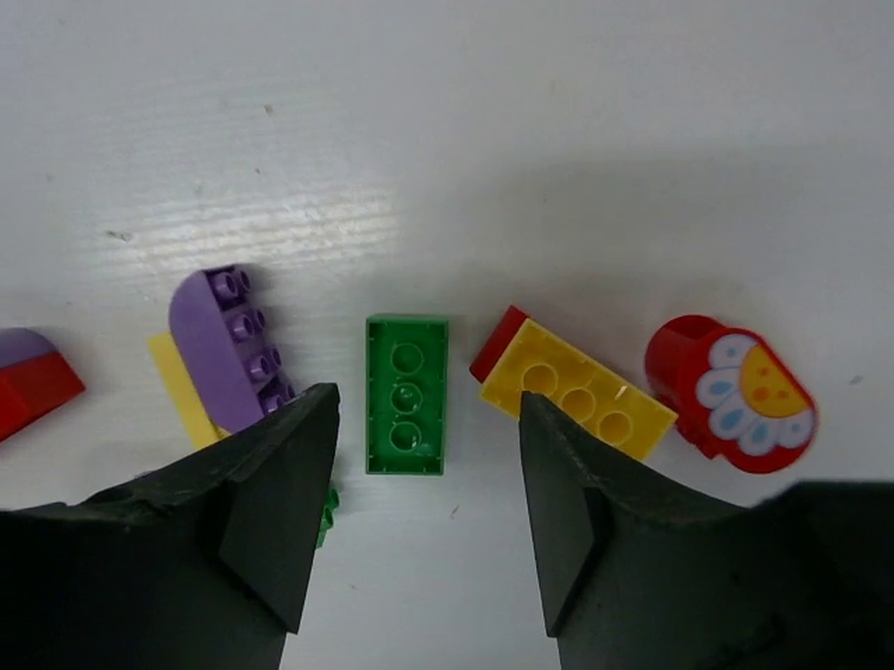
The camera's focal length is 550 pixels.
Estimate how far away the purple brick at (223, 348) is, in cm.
20.3
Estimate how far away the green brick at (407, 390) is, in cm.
22.9
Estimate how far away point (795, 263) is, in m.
0.223
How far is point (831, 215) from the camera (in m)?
0.220
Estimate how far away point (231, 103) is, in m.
0.205
